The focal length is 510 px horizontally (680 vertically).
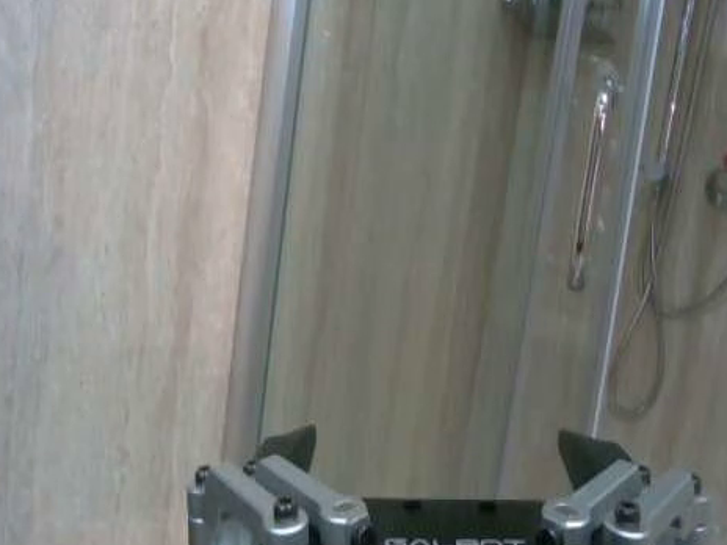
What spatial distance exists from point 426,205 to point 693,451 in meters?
0.855

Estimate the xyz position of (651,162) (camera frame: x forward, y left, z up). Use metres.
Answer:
(1.036, -0.613, 0.178)

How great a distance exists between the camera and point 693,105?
1049 millimetres

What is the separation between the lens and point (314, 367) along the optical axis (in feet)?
2.234

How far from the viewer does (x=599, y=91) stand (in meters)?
0.481

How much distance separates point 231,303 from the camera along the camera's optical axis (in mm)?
716

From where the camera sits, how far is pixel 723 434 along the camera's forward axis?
1006 millimetres

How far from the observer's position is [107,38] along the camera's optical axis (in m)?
0.557

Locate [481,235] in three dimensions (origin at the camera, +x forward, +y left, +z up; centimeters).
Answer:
(54.1, -12.7, 3.0)

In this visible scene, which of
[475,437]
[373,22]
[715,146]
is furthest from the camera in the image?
[715,146]

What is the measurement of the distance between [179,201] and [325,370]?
23.7cm

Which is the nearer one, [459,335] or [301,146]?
[459,335]

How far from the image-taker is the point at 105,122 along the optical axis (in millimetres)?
567

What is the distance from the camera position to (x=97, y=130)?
0.562m

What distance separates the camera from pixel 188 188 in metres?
0.648

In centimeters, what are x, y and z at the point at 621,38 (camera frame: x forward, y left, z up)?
(48.6, -25.6, 17.5)

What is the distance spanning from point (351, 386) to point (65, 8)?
0.421 meters

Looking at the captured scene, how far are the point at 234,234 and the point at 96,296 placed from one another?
178 millimetres

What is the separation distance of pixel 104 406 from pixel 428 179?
1.370 feet

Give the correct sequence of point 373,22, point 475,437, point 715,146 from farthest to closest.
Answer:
point 715,146 > point 373,22 > point 475,437

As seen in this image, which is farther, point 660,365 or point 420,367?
point 660,365

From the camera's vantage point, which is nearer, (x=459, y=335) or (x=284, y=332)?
(x=459, y=335)

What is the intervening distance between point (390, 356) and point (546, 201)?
0.220 metres
